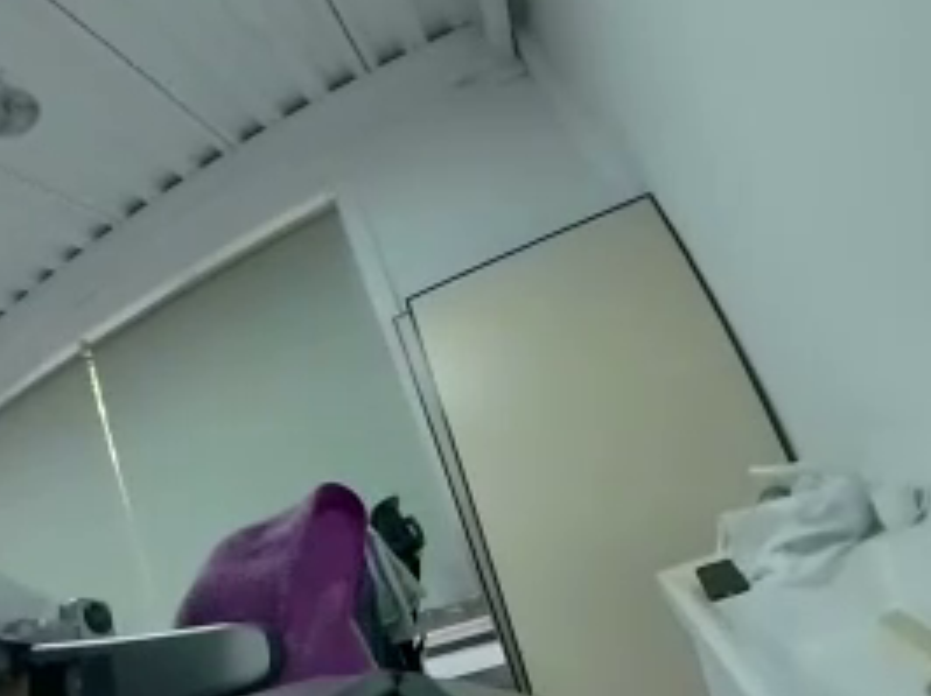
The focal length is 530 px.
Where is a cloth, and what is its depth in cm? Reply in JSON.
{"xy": [292, 575], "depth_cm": 20.2}
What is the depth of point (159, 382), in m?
2.67
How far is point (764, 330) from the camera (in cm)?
122.7
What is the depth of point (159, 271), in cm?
249.8
